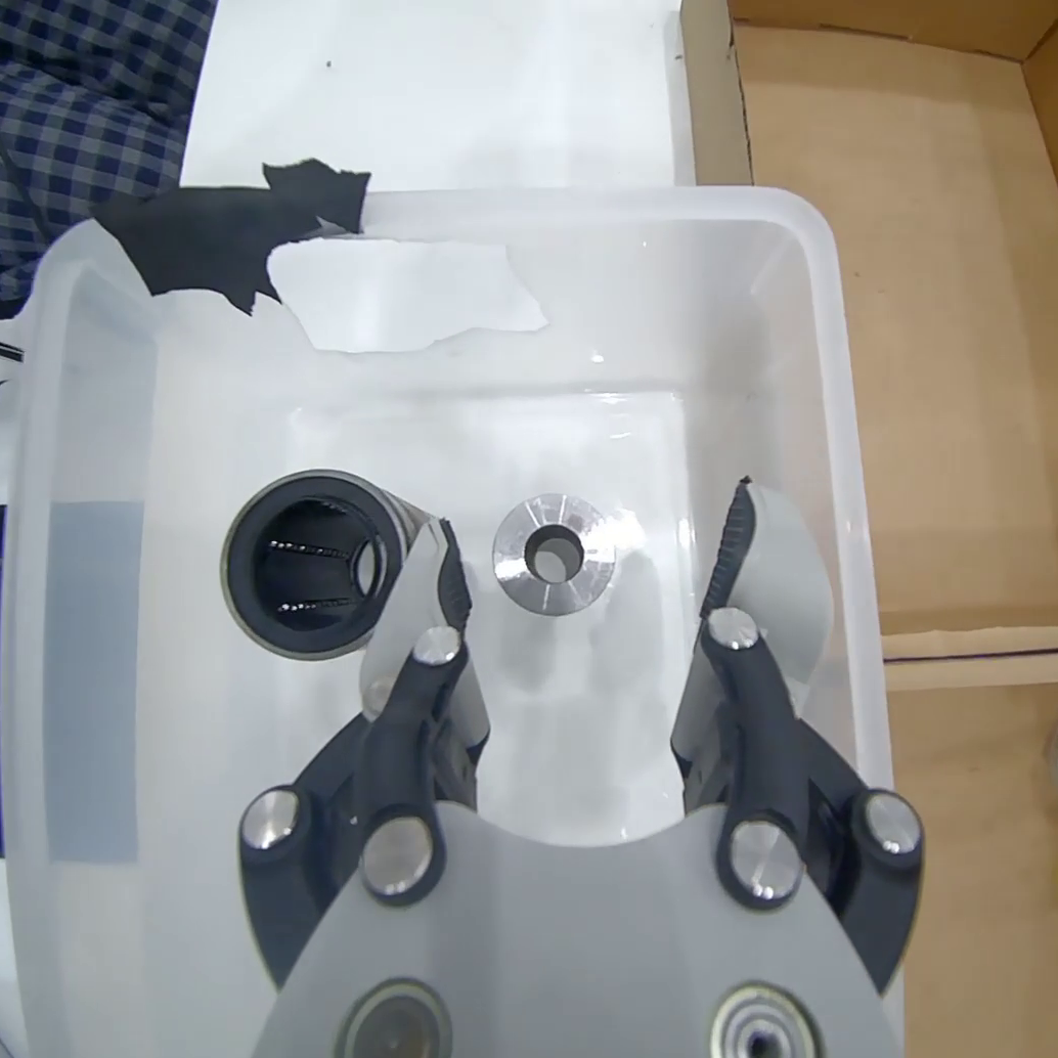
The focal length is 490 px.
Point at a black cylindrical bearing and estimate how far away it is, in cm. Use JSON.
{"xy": [308, 571], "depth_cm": 15.2}
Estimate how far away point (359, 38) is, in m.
0.231
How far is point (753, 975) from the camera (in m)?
0.048
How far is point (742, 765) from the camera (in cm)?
6.8
